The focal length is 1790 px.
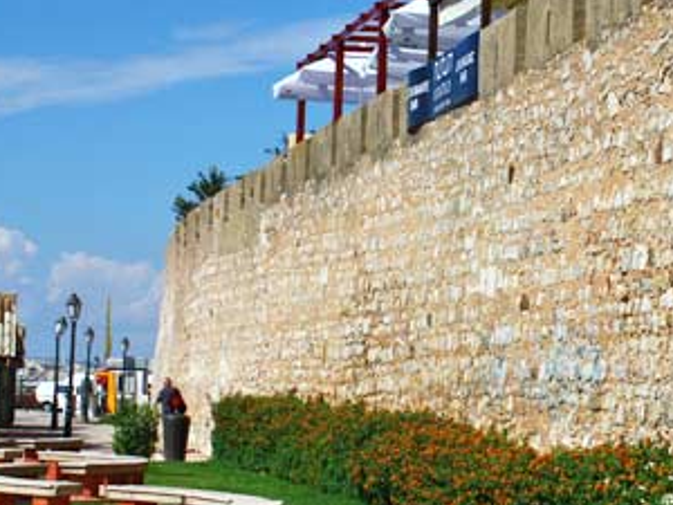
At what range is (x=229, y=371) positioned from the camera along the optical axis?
26.5 metres

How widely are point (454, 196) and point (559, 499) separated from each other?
18.6 ft

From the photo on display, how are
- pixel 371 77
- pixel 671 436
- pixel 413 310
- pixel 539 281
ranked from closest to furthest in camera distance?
1. pixel 671 436
2. pixel 539 281
3. pixel 413 310
4. pixel 371 77

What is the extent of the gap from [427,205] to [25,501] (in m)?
4.72

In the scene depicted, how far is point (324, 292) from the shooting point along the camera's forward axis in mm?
20819

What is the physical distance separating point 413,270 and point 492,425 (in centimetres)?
300

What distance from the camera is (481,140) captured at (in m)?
15.9

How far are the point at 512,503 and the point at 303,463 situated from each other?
672cm

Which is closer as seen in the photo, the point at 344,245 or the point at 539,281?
the point at 539,281

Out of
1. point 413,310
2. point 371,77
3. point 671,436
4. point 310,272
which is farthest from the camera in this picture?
point 371,77

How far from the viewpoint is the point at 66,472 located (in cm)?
1569

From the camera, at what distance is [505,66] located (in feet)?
50.6

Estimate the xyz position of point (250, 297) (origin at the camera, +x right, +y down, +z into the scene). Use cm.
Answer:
(-120, 63, 2516)

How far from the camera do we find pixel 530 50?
14797 mm

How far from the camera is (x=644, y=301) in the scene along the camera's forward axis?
12.0m

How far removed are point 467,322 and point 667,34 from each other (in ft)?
14.7

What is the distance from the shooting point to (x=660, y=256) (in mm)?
11728

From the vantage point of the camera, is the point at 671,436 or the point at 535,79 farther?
the point at 535,79

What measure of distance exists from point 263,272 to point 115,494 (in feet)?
38.4

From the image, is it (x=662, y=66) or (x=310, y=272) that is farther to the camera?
(x=310, y=272)

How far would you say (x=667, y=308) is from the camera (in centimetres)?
1157

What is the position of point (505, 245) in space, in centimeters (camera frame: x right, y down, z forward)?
(142, -6, 1496)

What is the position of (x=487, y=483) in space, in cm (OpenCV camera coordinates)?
(106, 162, 1251)
